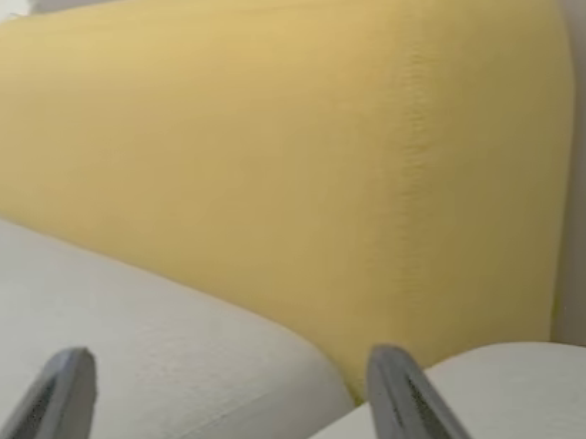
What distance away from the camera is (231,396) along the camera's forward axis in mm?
587

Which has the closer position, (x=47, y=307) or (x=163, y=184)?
(x=47, y=307)

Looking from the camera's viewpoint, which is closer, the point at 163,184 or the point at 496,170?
the point at 496,170

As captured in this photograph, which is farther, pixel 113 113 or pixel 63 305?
pixel 113 113

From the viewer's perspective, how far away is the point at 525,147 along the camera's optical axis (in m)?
0.735

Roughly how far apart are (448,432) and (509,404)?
0.449 meters

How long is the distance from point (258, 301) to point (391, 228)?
0.207m

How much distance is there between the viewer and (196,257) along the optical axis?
88.3 centimetres

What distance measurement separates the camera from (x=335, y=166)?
0.690 meters

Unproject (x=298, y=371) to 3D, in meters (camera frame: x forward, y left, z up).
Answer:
(0.647, -0.005, -0.143)

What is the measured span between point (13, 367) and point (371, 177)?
1.215ft

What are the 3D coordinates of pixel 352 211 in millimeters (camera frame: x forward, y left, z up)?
(684, -56, 6)

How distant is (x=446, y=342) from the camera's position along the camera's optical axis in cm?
71.4

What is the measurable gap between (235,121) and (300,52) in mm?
111

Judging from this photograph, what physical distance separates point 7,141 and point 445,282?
0.888 m

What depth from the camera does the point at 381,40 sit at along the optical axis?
2.143 feet

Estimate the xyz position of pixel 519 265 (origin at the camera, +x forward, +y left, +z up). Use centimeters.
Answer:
(77.8, -24.4, -5.2)

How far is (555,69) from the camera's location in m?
0.751

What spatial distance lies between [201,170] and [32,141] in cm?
47.8

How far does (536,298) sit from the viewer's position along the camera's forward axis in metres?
0.823

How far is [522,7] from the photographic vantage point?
721 mm
